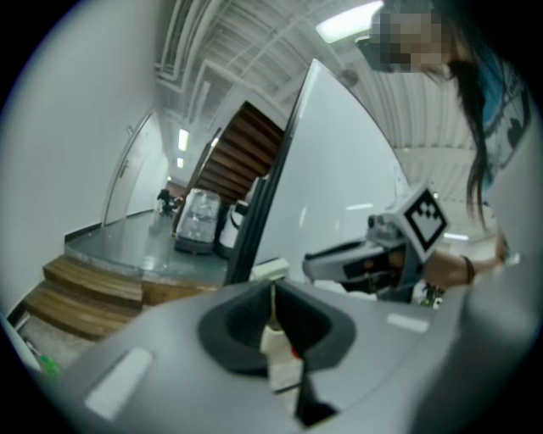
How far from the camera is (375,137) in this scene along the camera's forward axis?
1.424 feet

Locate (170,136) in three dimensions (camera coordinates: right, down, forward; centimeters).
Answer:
(-263.9, -207.5, 245.6)

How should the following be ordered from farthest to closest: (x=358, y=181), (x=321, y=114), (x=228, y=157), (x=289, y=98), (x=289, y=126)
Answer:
1. (x=228, y=157)
2. (x=289, y=98)
3. (x=358, y=181)
4. (x=321, y=114)
5. (x=289, y=126)

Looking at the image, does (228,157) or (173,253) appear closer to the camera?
(173,253)

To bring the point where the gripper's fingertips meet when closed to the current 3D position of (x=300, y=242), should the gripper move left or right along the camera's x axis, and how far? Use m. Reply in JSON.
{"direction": "right", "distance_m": 0.052}

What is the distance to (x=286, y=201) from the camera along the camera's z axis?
0.805ft

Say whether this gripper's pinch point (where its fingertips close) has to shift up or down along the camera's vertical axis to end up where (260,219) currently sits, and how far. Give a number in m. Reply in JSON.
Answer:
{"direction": "up", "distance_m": 0.048}

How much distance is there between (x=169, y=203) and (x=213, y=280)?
168.60 inches

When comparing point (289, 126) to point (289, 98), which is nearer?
point (289, 126)

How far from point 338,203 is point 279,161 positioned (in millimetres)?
189

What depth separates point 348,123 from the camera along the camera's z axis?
0.342 m

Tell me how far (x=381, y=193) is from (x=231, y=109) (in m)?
2.358

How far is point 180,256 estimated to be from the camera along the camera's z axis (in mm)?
1613

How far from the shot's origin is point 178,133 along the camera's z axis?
7.746 ft

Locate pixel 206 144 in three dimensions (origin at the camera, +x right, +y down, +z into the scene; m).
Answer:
(-1.532, -1.676, 2.568)

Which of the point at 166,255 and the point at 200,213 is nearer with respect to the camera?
the point at 166,255

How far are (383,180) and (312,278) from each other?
56.3 centimetres

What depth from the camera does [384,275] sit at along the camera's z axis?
5.35 inches

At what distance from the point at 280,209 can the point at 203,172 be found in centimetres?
278.3

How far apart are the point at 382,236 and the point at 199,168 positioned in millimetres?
3114

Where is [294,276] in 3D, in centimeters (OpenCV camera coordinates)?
(4.8, 13.0, 25.5)

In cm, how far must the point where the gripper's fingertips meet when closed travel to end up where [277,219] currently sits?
13.6

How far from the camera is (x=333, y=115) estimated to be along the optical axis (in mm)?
311

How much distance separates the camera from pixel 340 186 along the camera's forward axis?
1.024 ft

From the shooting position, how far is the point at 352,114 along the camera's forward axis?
1.181 ft

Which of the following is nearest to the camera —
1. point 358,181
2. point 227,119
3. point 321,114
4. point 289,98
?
point 321,114

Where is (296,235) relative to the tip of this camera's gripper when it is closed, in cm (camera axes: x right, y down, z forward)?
(4.2, -1.4, 14.6)
